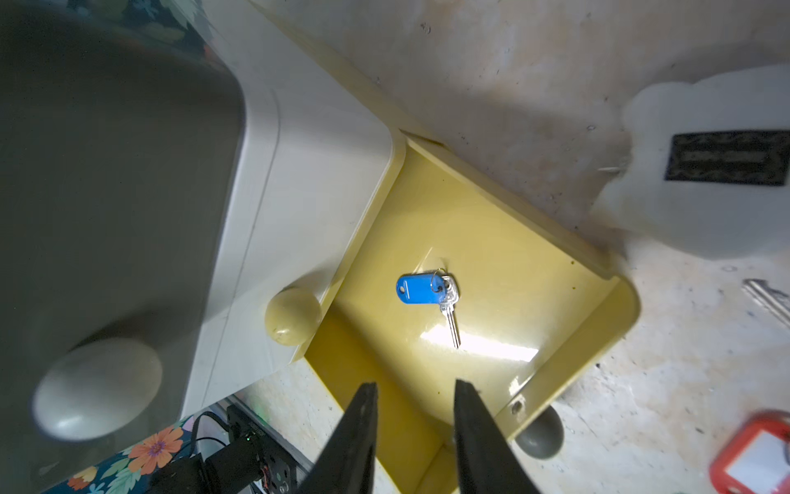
the blue tag side relative to gripper (left/right): Right.
the white plush separation from fingertips: 0.13 meters.
end effector to the blue tag axial: 0.12 meters.
